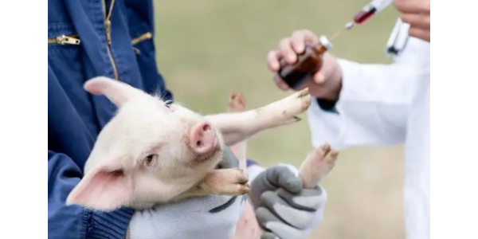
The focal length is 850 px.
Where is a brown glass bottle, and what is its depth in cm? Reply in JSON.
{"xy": [304, 64], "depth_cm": 126.2}
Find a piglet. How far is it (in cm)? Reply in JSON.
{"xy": [167, 148], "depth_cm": 94.6}
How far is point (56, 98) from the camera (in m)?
1.00
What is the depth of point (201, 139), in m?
0.93
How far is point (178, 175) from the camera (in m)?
0.96
